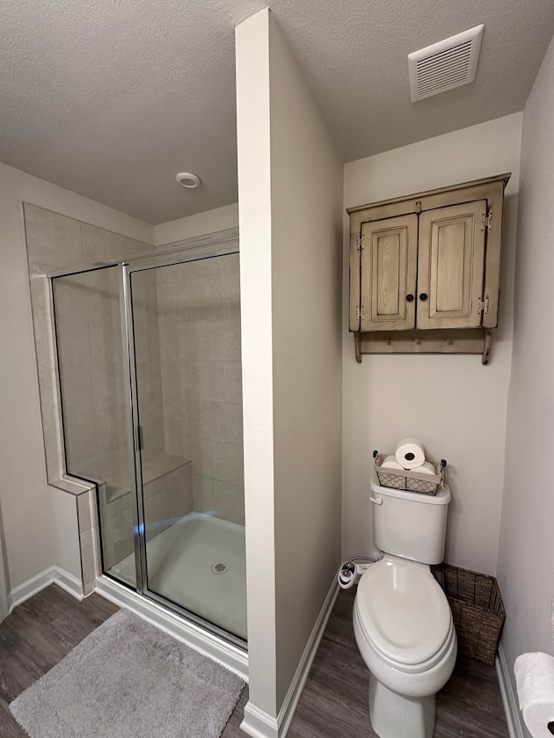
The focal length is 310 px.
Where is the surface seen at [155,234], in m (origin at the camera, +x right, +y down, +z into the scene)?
(-1.01, -1.11, 2.59)

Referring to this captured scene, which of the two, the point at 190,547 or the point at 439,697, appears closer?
the point at 439,697

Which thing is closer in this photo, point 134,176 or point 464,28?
point 464,28

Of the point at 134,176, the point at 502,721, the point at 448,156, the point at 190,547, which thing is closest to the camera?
the point at 502,721

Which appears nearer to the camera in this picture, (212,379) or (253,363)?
(253,363)

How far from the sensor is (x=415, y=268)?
1.44m

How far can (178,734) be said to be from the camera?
3.79 feet

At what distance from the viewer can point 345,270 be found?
71.5 inches

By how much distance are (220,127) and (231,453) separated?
192 cm

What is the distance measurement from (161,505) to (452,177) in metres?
2.67

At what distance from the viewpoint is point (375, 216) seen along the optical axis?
1.49 metres

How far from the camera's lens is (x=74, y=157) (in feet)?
5.44

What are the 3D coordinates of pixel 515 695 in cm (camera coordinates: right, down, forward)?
(88, 120, 113)

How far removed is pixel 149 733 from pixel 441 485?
1552mm

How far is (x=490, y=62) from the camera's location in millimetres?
1126

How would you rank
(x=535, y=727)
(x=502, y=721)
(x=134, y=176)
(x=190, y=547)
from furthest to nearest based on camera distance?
(x=190, y=547) > (x=134, y=176) > (x=502, y=721) > (x=535, y=727)

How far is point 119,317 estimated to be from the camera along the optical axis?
2.23 metres

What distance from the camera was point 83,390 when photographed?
2.08m

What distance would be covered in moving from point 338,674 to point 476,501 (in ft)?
3.38

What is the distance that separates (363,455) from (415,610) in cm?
75

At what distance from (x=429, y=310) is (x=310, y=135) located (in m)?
0.90

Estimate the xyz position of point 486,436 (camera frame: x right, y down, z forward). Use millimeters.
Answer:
(1041, 338, 1531)

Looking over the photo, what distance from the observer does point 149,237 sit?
8.37 ft
